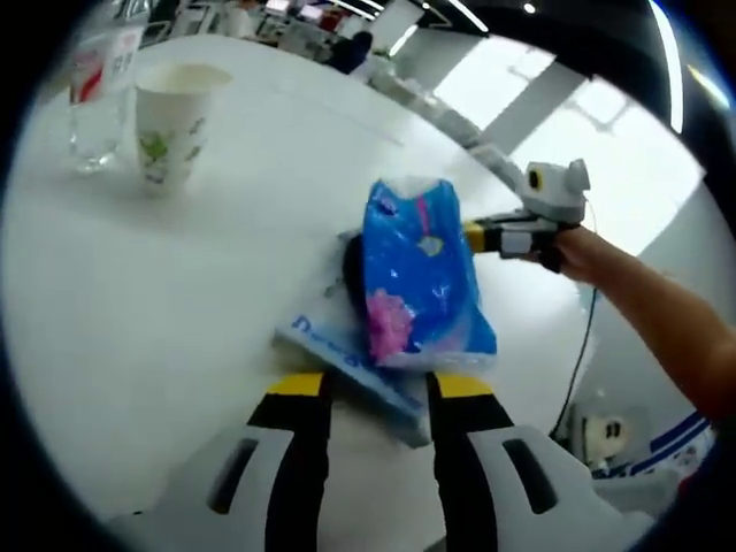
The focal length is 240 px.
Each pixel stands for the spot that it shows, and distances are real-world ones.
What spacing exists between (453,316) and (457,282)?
0.022 meters

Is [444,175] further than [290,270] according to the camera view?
Yes

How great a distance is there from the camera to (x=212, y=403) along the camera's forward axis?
8.2 cm

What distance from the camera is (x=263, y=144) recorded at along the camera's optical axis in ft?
0.692

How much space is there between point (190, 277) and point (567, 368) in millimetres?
602

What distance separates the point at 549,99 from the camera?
70.74 inches

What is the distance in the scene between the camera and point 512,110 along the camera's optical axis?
2.249m

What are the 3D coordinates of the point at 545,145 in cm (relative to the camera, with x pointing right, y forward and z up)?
(186.2, 197.2, 138.1)

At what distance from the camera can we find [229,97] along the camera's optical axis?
0.227 m

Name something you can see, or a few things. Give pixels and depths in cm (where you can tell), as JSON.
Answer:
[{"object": "clear glass", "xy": [97, 104]}, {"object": "paper cup", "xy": [174, 122]}, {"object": "white worktop", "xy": [148, 346]}, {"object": "blue pack", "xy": [420, 276], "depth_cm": 14.6}, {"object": "flatter white-and-blue packet", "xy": [346, 358], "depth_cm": 12.8}]

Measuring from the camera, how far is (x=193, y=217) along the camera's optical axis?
0.126 metres

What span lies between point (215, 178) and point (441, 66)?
16.859ft

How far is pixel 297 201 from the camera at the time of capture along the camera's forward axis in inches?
7.56

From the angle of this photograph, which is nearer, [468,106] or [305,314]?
[305,314]

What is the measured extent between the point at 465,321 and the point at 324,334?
86mm

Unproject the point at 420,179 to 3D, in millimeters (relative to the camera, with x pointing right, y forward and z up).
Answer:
(73, 394, 154)

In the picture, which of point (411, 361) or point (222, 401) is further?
point (411, 361)

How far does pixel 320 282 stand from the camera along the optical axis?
0.161 meters
